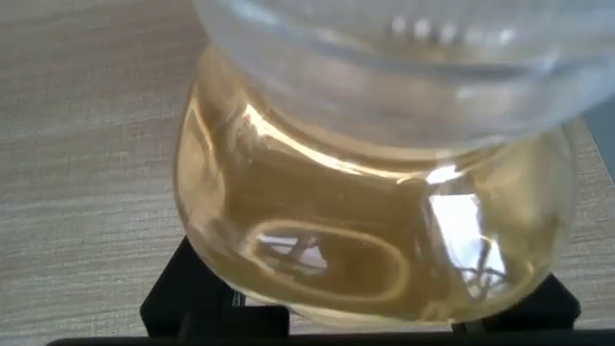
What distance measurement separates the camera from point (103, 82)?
221 millimetres

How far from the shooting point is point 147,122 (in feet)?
0.68

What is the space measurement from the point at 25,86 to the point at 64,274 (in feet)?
0.48

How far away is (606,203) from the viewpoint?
16.9 cm

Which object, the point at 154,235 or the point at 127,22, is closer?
the point at 154,235

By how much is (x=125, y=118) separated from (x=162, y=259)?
100 millimetres

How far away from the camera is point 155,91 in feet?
0.70

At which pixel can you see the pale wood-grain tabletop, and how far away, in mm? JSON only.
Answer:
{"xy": [86, 144], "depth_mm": 206}

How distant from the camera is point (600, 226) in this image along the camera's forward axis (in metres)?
0.17

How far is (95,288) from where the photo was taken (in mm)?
174

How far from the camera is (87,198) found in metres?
0.19

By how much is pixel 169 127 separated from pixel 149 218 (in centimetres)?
6.0

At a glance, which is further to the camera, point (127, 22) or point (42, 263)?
point (127, 22)

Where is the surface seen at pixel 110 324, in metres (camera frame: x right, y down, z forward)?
(-0.105, 0.082, 0.167)

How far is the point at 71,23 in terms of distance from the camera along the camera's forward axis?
0.24m

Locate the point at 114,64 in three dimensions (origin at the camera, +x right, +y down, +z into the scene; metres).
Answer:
(-0.138, -0.077, 0.226)

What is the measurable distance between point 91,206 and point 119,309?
0.215 ft
